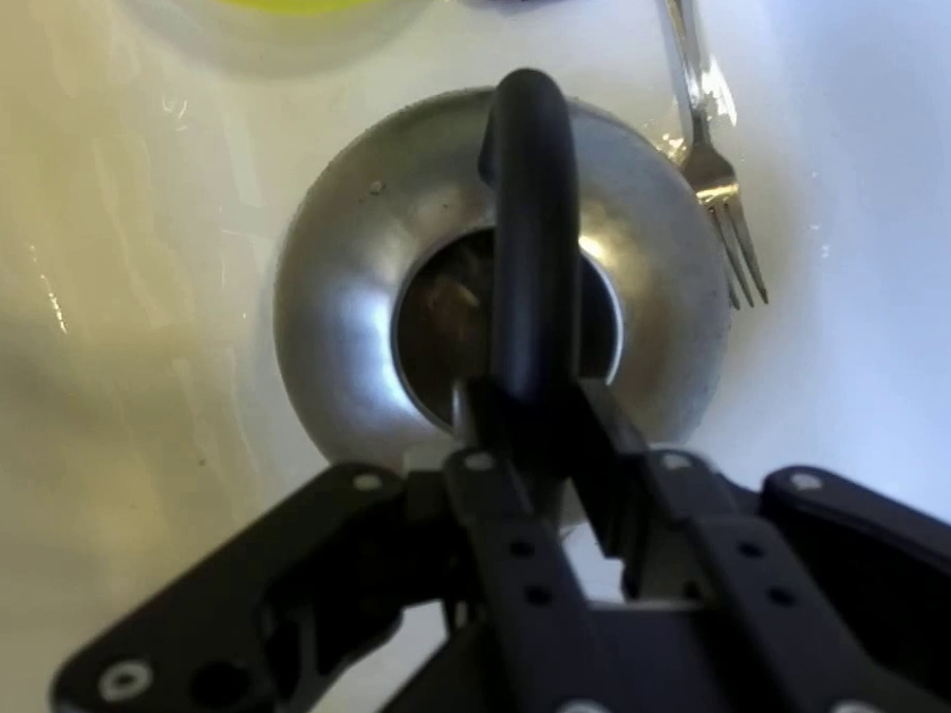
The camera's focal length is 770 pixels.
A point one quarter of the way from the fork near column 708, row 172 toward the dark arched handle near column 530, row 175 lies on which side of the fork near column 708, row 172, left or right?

left

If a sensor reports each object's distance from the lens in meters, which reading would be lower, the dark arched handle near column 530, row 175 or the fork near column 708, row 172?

the dark arched handle

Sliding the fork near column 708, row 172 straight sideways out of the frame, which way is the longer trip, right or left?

left

